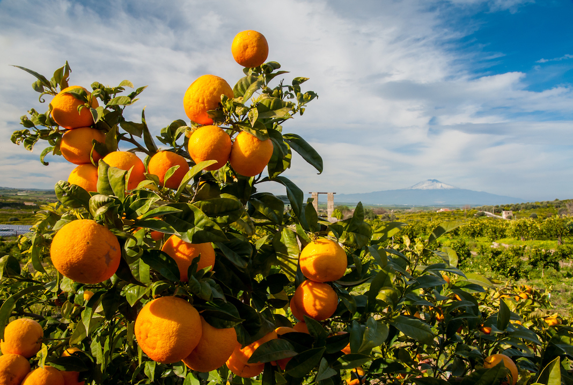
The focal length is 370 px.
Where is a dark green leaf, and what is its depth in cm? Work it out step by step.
Location: (305, 150)
Edge pixels: (285, 133), (322, 167)
Size in pixels = sqrt((322 - 285)^2 + (167 - 133)^2) = 50 px
Real size: about 8.2 cm
Distance = focal length * real size / size in pixels = 370 * 8.2 / 50 = 60.7 cm
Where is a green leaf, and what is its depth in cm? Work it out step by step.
Location: (194, 224)
Edge pixels: (165, 215), (226, 240)
Size in pixels = sqrt((226 - 165)^2 + (240 - 215)^2) = 66 px
Real size: about 7.4 cm
Distance = focal length * real size / size in pixels = 370 * 7.4 / 66 = 41.5 cm
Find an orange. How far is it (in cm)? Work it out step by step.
Location: (85, 251)
Edge pixels: (52, 241), (118, 263)
Size in pixels = sqrt((118 - 52)^2 + (263 - 241)^2) = 70 px
Real size: about 7.3 cm
Distance = focal length * real size / size in pixels = 370 * 7.3 / 70 = 38.6 cm
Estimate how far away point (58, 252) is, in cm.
38.3
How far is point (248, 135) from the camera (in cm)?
48.6
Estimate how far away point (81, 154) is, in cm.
54.0
